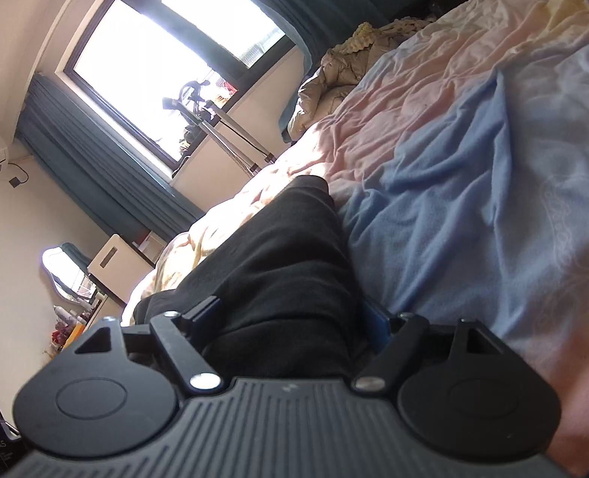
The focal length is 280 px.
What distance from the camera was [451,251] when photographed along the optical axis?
0.388 ft

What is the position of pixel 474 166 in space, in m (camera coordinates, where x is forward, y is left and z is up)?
(0.136, -0.106, 0.042)

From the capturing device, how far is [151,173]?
1682mm

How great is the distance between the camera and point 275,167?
1.630 ft

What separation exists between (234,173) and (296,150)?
4.358 ft

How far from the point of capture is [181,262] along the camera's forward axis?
491 millimetres

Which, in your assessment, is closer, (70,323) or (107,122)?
(70,323)

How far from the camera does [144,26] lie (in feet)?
4.271

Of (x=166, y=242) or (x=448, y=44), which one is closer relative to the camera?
(x=448, y=44)

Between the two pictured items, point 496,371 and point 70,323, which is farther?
point 70,323

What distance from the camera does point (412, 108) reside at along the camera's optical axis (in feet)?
0.907

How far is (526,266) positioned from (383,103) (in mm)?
347

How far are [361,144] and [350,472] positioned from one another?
332mm

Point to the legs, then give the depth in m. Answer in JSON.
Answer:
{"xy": [286, 263], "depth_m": 0.145}

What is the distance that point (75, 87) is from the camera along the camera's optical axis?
1.411 m

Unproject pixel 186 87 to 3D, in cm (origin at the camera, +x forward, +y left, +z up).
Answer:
(112.2, 51.2, 72.1)

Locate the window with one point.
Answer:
[174, 76]

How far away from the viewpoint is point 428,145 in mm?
195

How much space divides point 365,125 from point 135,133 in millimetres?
1952
